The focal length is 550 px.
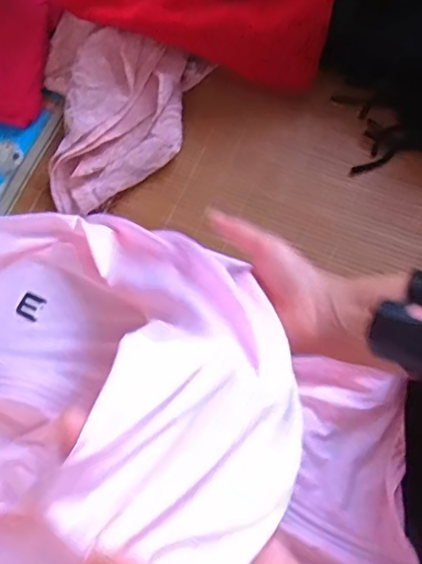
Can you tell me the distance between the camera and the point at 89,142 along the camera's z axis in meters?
0.542

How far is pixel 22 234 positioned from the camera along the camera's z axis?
0.535 meters

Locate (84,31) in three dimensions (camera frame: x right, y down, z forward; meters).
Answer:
(-0.138, -0.274, 0.579)

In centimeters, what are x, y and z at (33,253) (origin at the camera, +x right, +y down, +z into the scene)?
(-17.4, -2.9, 53.6)

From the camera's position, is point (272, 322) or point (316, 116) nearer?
point (272, 322)

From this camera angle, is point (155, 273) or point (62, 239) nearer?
point (155, 273)

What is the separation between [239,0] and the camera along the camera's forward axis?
53.4 cm

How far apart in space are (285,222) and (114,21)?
0.883 feet

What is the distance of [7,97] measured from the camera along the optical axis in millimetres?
579

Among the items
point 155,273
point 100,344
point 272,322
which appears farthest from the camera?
point 100,344

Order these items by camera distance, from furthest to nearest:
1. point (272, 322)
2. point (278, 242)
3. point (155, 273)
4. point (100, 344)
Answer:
point (100, 344)
point (155, 273)
point (278, 242)
point (272, 322)

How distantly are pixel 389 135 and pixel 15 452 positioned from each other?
47.4 centimetres

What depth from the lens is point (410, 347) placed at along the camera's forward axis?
0.943 ft

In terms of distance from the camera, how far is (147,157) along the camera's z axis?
1.800 ft

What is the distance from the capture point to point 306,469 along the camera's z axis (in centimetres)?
47.9

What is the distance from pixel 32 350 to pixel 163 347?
1.055 ft

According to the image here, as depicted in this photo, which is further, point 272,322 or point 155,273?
point 155,273

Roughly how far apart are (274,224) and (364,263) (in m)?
0.096

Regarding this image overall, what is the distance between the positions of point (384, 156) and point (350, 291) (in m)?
0.257

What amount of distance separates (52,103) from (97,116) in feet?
0.273

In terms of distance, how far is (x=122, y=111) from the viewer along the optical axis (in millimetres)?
555

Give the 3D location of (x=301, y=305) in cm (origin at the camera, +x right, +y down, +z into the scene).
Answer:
(6.2, 1.5, 37.3)

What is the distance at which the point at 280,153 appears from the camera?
57.0cm
